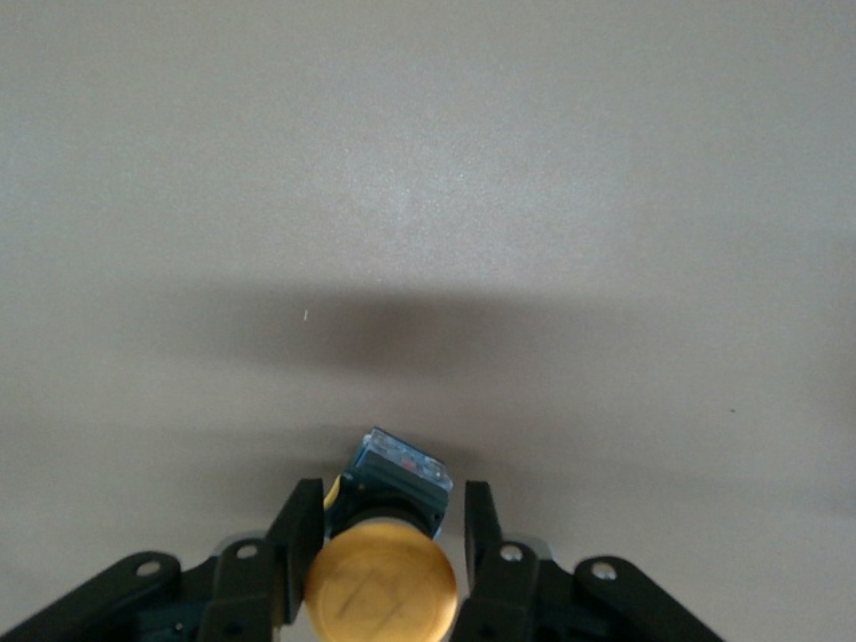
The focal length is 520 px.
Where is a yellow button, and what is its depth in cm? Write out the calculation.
Position in the image: (381, 581)
Edges: (306, 582), (455, 582)
Size in pixels = 455 − 306 = 149 px
True size ≈ 3.7 cm
Depth = focal length × true size ÷ size in pixels = 520 × 3.7 ÷ 149 = 12.9 cm
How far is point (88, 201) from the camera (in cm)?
19.3
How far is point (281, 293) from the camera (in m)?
0.197
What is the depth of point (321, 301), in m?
0.198
